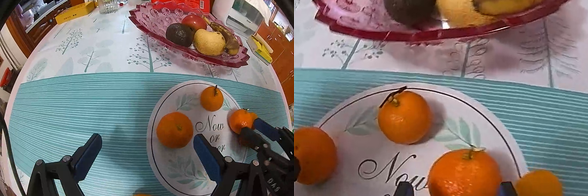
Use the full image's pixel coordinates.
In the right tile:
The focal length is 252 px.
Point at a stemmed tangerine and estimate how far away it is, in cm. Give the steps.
Pixel: (404, 117)
Edges: (388, 95), (421, 140)
Apparent size = √((421 − 388)² + (140 − 95)²) = 56 px
Real size ≈ 4.0 cm
Depth = focal length × real size / apparent size = 252 × 4.0 / 56 = 18.0 cm
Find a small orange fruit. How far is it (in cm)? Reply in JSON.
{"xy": [540, 192], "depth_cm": 13.8}
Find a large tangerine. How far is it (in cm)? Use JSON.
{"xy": [311, 154], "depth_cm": 15.9}
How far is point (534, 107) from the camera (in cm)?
20.1
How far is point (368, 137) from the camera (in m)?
0.200
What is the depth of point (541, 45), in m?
0.239
